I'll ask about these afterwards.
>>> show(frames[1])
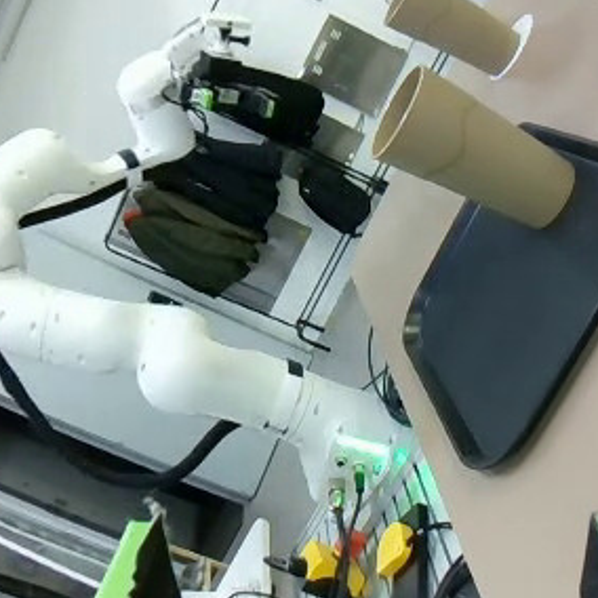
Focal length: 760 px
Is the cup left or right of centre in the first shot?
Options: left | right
right

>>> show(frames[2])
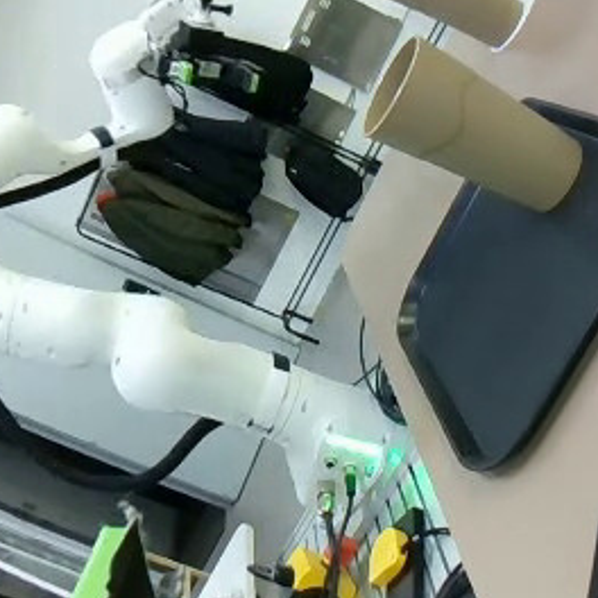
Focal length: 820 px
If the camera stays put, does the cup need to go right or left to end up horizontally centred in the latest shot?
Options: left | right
left

